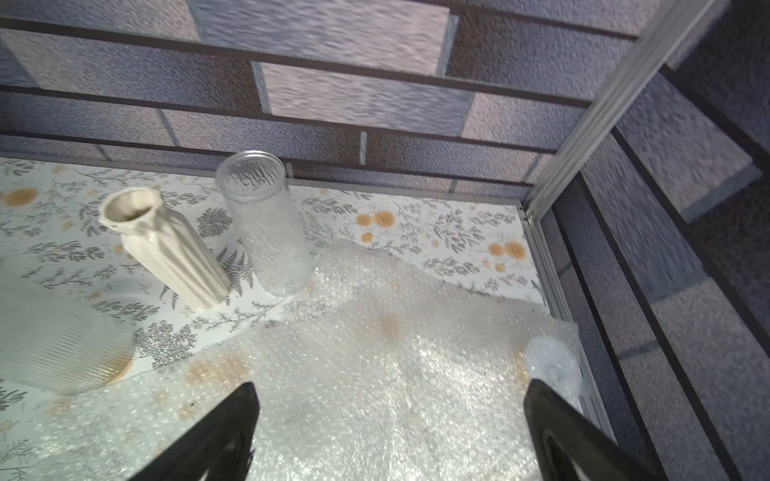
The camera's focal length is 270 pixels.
How far is the white fluted ceramic vase at (166, 249) from me, looking through this camera? No need to be exact. Tell me briefly.
Answer: Approximately 29 centimeters.
Tell me the actual length of the white fluted ceramic vase at (166, 249). No need to be exact. Tell me briefly.
Answer: My estimate is 19 centimeters.
What's the depth to the bubble wrap at (375, 395)? No need to be exact. Tell me briefly.
Answer: Roughly 36 centimeters from the viewpoint.
